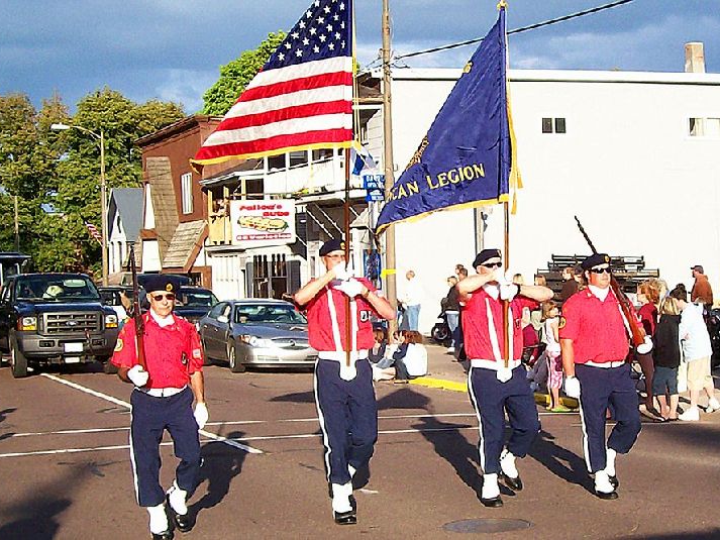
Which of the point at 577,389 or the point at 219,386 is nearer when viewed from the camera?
the point at 577,389

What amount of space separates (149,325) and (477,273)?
274cm

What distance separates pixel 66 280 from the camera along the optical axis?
25270 millimetres

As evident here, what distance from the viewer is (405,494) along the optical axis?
1001 centimetres

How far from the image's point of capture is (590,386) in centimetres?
950

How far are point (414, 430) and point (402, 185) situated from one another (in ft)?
10.4

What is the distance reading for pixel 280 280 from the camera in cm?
4341

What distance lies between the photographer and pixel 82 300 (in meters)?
24.6

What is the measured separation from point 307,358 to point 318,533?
1462 cm

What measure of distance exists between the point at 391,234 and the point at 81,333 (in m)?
6.63

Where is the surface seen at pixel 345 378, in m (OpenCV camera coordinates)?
(-0.10, 0.79, 8.74)

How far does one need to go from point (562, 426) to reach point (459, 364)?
9167 millimetres

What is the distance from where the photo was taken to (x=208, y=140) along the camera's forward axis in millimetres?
12275

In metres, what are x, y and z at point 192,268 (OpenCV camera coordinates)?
(-7.41, -0.04, 53.05)

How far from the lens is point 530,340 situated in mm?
18255

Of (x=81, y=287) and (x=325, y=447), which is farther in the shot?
(x=81, y=287)

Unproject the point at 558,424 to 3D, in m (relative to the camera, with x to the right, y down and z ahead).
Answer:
(2.44, 1.90, 14.68)

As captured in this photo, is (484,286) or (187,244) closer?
(484,286)

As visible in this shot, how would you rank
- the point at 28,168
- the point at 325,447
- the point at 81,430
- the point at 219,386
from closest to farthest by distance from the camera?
the point at 325,447 → the point at 81,430 → the point at 219,386 → the point at 28,168

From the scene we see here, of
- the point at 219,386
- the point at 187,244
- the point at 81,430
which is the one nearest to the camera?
the point at 81,430

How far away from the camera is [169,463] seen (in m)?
12.0

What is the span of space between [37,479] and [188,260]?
135 feet

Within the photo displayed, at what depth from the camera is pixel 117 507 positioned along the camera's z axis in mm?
9857
